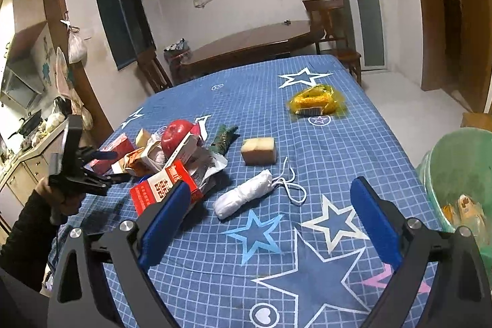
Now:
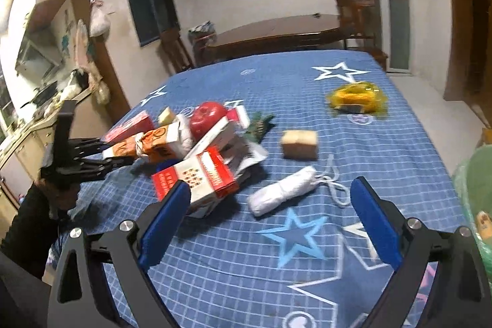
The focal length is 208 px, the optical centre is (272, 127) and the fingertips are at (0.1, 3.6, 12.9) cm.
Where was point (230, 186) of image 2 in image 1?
[194, 194]
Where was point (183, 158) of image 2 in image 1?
[157, 172]
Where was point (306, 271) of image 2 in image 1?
[267, 265]
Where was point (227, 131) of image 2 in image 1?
[189, 145]
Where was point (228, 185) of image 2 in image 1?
[193, 192]
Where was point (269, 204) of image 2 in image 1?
[230, 207]
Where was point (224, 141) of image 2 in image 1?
[188, 154]
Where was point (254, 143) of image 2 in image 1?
[218, 154]
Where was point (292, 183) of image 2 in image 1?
[250, 186]
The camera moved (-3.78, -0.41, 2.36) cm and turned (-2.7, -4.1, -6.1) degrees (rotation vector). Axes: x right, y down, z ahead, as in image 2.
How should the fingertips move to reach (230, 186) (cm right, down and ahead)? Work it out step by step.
Match in image 1: (194, 194)
Lens distortion: too large to triangulate
Depth by eye ≈ 21.3 cm
Right of the camera ≈ -4.5 cm
Down from the camera ≈ 6.4 cm
Offset = (right, down, depth) − fingertips = (-4.5, 6.4, 21.3) − (0.1, 3.6, 12.9) = (-4.6, 2.8, 8.4) cm
Between the fingers? no
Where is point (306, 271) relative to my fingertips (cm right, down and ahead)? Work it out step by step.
Match in image 1: (267, 265)
Lens distortion: too large to triangulate
Depth by eye ≈ 15.4 cm
Right of the camera ≈ 3.1 cm
Down from the camera ≈ 13.1 cm
Offset = (right, down, depth) − fingertips = (3.1, 13.1, 15.4) − (0.1, 3.6, 12.9) = (3.0, 9.5, 2.5) cm
Between the fingers? no
